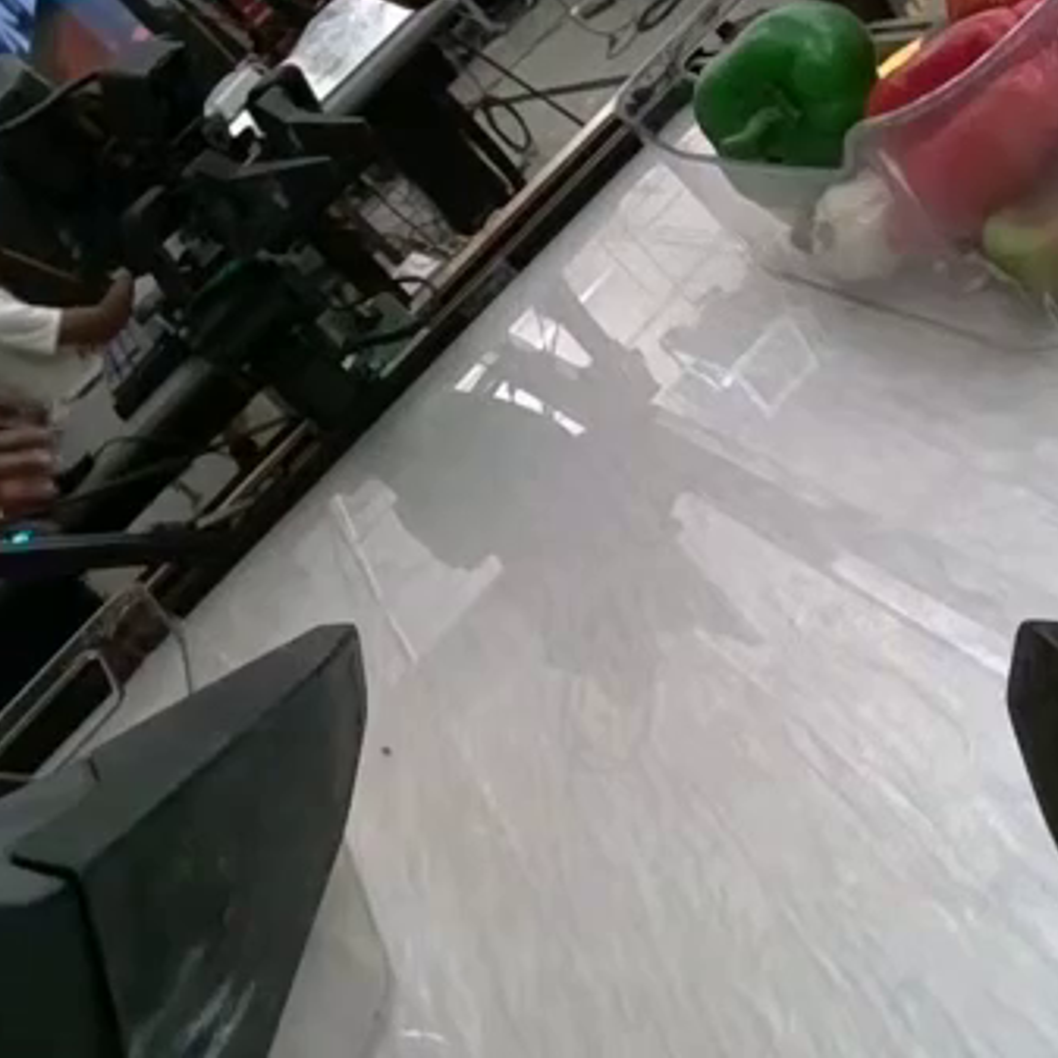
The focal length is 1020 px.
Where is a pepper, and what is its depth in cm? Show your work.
Pixel: (780, 98)
Opposite edges: (777, 160), (793, 4)
Apparent size = sqrt((793 - 777)**2 + (160 - 4)**2) = 157 px
Physical size ~ 6.1 cm
Depth = focal length * physical size / apparent size = 1020 * 6.1 / 157 = 39.6 cm
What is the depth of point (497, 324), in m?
0.737
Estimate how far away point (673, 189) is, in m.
0.683
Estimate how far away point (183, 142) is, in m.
0.616
